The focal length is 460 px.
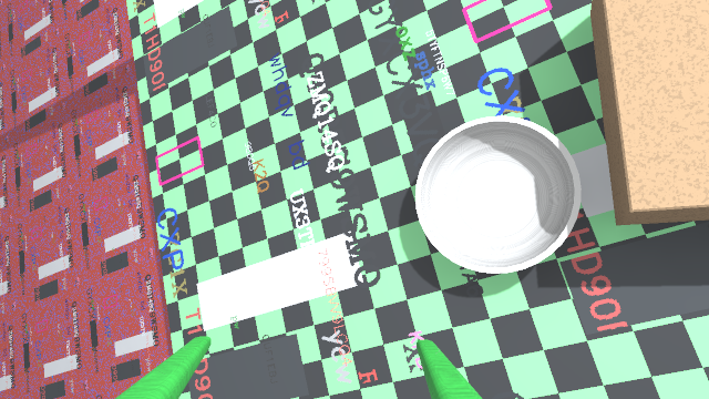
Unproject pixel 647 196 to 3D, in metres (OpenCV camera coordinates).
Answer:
(0.117, -0.001, 0.183)

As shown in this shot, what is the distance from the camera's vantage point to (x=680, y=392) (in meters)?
0.211

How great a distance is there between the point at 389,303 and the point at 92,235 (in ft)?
5.077

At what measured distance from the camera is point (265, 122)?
0.331 m

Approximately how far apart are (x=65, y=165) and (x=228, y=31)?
5.220ft

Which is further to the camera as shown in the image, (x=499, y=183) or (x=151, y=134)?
(x=151, y=134)

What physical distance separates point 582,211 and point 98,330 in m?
1.585

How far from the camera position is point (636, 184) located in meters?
0.186

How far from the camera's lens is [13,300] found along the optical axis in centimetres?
164.6

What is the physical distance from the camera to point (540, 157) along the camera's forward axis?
244 millimetres

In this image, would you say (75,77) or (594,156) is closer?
(594,156)

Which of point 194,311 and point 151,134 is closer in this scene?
point 194,311

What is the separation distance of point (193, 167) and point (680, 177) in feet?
0.998

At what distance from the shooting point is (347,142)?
30.2 centimetres

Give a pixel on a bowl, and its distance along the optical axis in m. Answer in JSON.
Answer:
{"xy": [497, 194], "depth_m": 0.254}

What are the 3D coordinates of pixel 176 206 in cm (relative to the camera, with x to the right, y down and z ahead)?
(-13.6, 0.5, 35.2)

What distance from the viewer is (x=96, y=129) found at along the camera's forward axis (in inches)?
63.44

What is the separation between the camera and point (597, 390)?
8.84 inches
